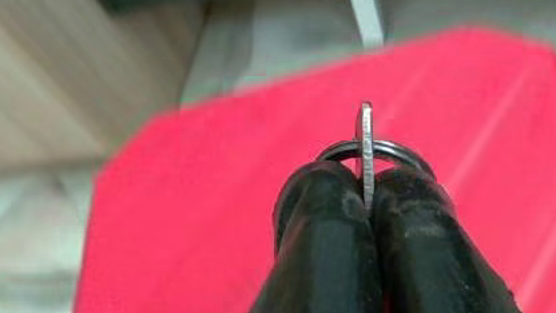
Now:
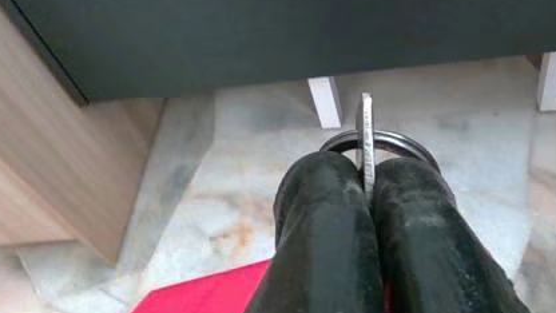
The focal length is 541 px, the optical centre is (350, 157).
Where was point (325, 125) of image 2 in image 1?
[366, 42]
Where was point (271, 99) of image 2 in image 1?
[311, 19]
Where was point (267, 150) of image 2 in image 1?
[307, 68]
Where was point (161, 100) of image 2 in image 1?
[198, 25]
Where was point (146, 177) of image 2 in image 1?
[183, 100]
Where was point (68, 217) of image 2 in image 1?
[102, 127]
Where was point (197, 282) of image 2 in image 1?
[204, 103]
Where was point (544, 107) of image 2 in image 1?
out of view
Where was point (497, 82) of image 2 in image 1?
out of view
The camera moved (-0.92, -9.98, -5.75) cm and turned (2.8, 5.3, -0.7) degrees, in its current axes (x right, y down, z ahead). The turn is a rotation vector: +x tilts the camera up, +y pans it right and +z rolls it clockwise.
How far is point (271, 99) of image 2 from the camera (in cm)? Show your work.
In image 1: (311, 19)
Lens distortion: small
Without the rotation = (311, 19) rotated by (-2.8, -5.3, 0.7) degrees = (262, 45)
Parallax in y = 45 - 99 = -54 px
Pixels from centre = 45 - 157 = -112 px
Depth = (focal length * move down - pixels from centre * move ahead) / parallax = (541 * (-9.98) - (-112) * (-5.75)) / (-54) = (-5399.18 - 644) / (-54) = -6043.18 / (-54) = 111.9 cm
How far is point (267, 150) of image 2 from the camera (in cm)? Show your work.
In image 1: (307, 68)
Lens distortion: small
Without the rotation = (307, 68) rotated by (-2.8, -5.3, 0.7) degrees = (258, 93)
Parallax in y = 93 - 150 = -57 px
Pixels from centre = 93 - 157 = -64 px
Depth = (focal length * move down - pixels from centre * move ahead) / parallax = (541 * (-9.98) - (-64) * (-5.75)) / (-57) = (-5399.18 - 368) / (-57) = -5767.18 / (-57) = 101.2 cm
